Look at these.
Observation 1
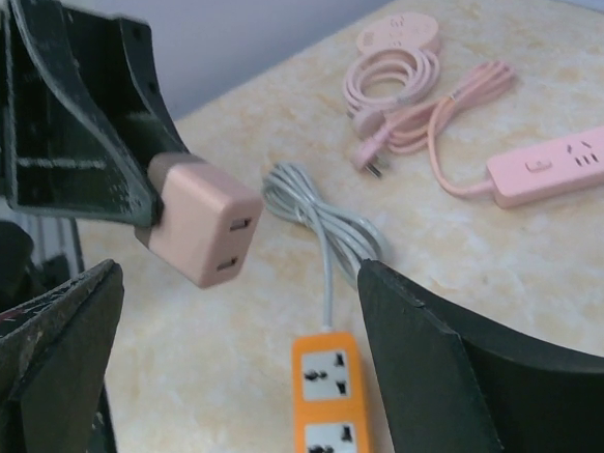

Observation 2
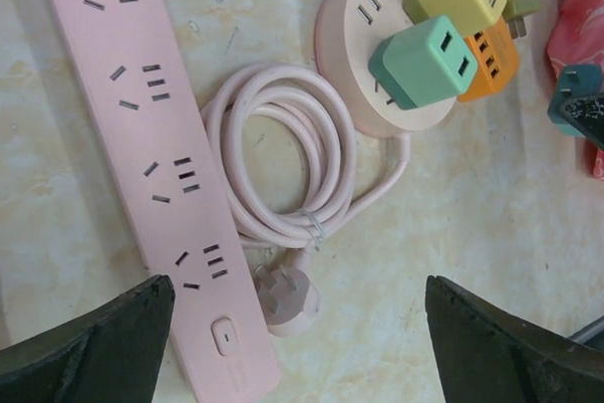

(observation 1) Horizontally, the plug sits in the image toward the left.
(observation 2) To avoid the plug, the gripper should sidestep left.
